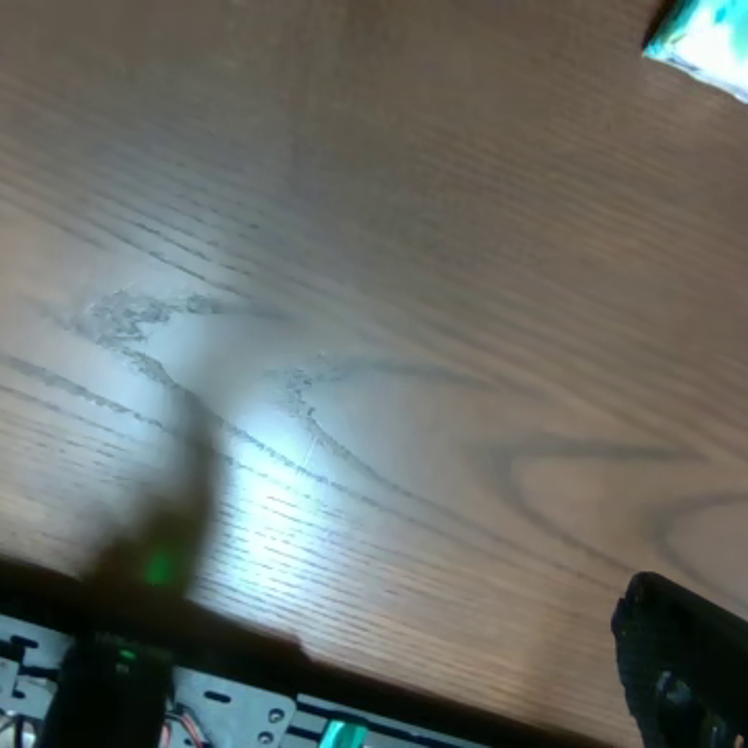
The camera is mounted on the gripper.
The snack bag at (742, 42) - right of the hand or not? yep
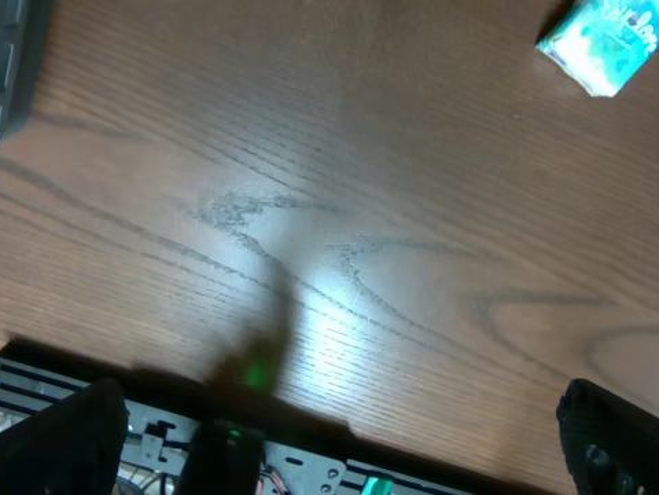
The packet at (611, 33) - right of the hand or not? yep
